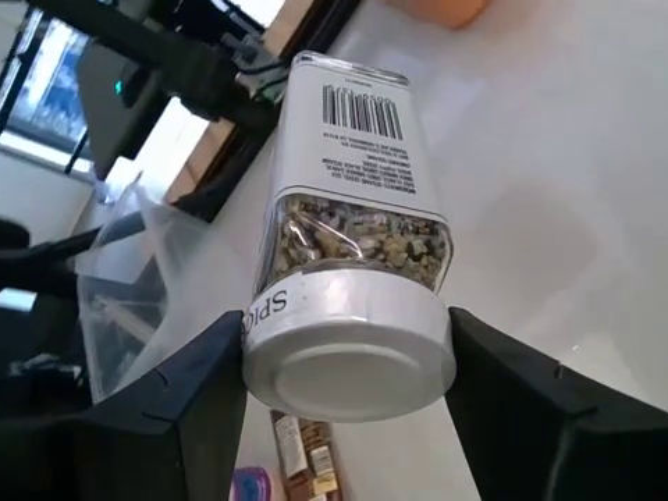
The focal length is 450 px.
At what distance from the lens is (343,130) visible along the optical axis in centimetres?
12.0

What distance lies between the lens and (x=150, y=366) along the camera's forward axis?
468 mm

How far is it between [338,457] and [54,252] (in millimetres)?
482

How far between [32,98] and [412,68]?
10.384 feet

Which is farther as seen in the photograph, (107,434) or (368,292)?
(368,292)

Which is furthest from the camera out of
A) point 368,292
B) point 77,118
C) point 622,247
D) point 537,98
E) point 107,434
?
point 77,118

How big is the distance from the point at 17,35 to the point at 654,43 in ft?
10.797

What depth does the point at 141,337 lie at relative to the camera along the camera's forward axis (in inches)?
25.95

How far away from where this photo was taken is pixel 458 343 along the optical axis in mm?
92

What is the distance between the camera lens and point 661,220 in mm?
328

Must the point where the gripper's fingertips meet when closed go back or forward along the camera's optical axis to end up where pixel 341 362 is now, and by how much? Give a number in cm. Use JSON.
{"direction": "back", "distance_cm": 2.0}

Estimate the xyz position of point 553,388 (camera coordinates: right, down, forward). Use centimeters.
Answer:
(3.2, 2.0, 6.8)

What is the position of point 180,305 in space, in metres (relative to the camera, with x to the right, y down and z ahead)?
(-0.160, 0.057, 0.460)

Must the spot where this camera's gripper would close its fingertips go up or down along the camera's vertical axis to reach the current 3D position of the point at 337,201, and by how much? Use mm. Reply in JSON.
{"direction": "up", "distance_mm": 30}

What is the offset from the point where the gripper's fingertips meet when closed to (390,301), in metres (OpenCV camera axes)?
(0.007, -0.009, -0.023)

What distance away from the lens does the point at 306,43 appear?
2.157 ft

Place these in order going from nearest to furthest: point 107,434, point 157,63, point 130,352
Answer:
point 107,434 < point 157,63 < point 130,352

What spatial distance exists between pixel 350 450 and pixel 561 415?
418 millimetres

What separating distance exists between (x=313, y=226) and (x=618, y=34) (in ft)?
1.326

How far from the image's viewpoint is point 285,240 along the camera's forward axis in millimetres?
99

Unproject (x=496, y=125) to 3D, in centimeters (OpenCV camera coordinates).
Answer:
(15.1, -11.6, 43.1)

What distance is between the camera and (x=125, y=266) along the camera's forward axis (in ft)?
2.248

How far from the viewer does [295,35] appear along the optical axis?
67.0cm

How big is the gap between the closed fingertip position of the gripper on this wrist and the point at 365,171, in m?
0.038

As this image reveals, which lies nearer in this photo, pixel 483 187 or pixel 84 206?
pixel 483 187
